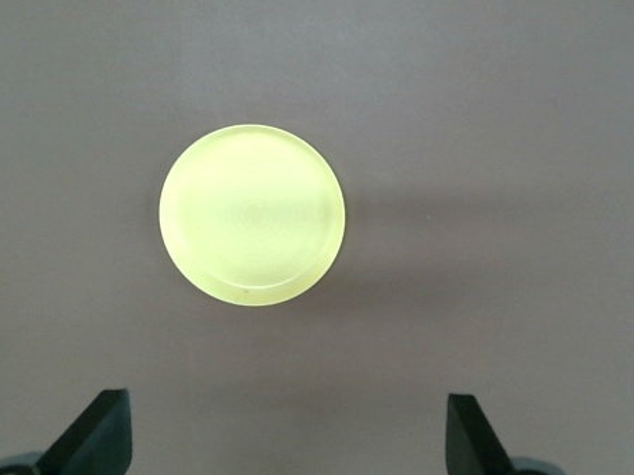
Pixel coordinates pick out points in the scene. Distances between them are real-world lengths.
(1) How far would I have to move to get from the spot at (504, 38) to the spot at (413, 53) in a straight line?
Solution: 9.0 centimetres.
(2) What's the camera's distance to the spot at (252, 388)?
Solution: 60.2 centimetres.
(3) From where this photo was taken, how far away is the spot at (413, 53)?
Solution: 51.8 centimetres.
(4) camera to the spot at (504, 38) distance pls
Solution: 51.3 centimetres.
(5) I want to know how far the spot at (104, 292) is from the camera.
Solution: 58.0 centimetres.
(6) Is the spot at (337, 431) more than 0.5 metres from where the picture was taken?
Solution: Yes.
